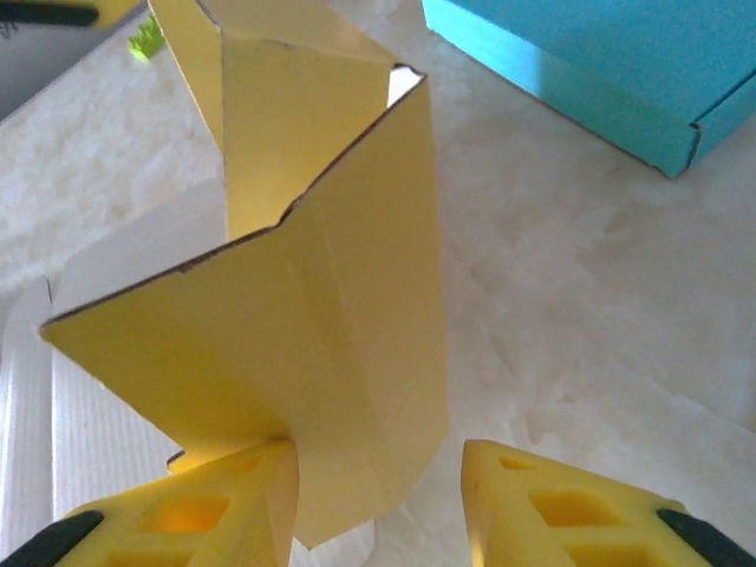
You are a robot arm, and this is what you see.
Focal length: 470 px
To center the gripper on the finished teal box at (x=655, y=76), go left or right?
Going by the photo, right.
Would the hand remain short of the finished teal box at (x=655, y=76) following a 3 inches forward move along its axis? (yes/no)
Yes.
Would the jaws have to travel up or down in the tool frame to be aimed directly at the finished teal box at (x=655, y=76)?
You'd move up.
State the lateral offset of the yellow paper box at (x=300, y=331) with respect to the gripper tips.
Around 0.013 metres left.
